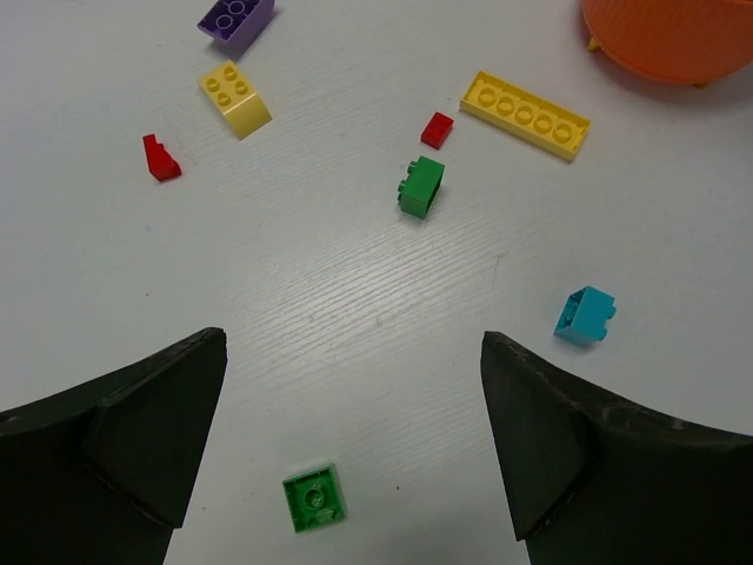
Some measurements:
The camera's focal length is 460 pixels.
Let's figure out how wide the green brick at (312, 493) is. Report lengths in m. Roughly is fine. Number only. 0.03
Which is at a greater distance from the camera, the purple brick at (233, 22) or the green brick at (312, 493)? purple brick
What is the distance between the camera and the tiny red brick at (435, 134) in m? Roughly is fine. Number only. 0.35
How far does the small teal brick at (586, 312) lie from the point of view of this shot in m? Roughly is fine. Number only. 0.30
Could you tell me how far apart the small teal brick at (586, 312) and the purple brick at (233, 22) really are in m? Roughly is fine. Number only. 0.35
